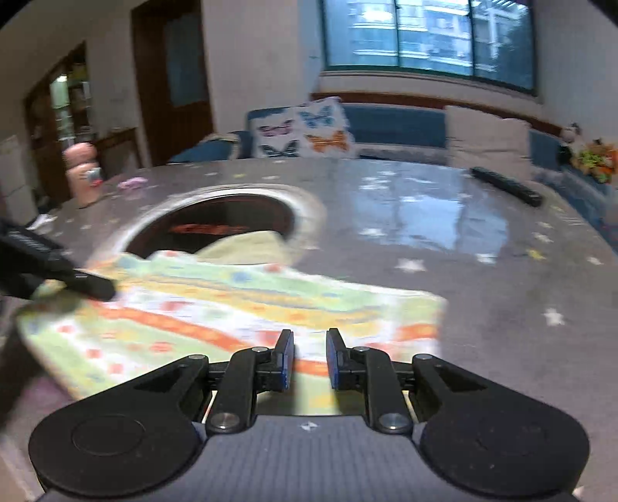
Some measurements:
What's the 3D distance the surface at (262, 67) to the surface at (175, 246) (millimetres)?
Around 2069 mm, point to point.
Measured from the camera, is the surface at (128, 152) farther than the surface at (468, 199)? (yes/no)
yes
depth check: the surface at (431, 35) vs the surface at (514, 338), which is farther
The surface at (431, 35) sits farther back.
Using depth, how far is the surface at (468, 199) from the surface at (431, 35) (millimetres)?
Roughly 2569 mm.
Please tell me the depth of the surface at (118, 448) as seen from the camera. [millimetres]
37 mm or so.
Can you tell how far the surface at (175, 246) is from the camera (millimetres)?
It's roughly 313 mm from the lens.
